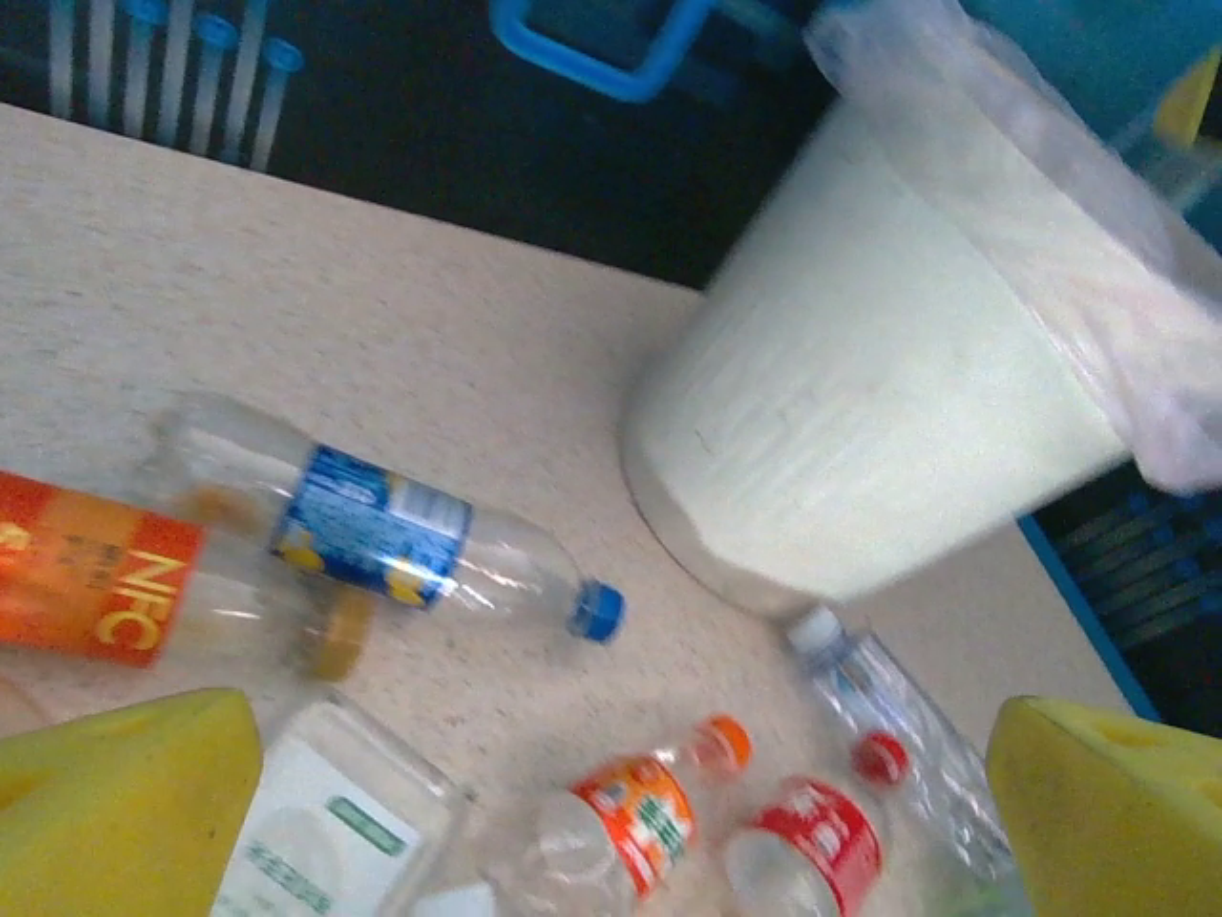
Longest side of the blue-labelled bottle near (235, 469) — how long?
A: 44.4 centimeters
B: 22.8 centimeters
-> B
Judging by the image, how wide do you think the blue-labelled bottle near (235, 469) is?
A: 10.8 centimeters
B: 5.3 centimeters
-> B
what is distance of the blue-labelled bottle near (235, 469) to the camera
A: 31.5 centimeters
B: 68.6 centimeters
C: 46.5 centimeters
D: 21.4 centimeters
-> A
